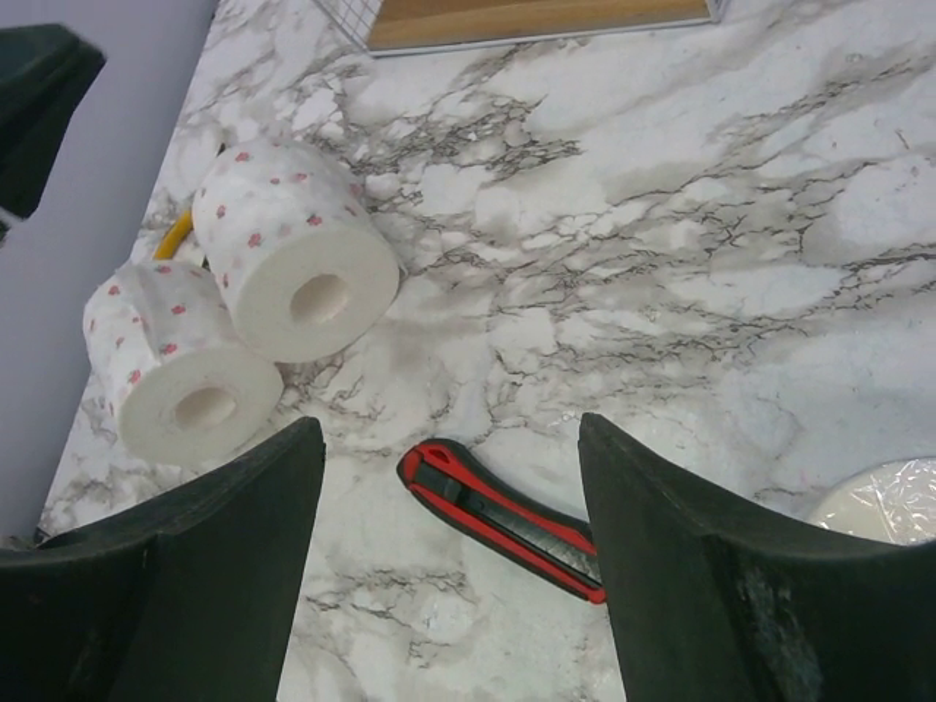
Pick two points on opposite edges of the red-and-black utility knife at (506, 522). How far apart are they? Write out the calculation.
True size ≈ 3.2 cm
Edge pixels: (491, 547), (524, 495)
Size in pixels = √((524 - 491)² + (547 - 495)²) = 62 px
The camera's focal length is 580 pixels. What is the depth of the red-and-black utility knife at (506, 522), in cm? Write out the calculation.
Distance from the camera = focal length × true size / size in pixels = 580 × 3.2 / 62 = 29.9 cm
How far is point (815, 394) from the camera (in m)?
0.249
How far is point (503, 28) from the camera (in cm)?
40.0
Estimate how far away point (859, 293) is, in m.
0.250
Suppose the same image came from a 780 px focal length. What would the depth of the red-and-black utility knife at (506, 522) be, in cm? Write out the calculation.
Distance from the camera = focal length × true size / size in pixels = 780 × 3.2 / 62 = 40.3 cm
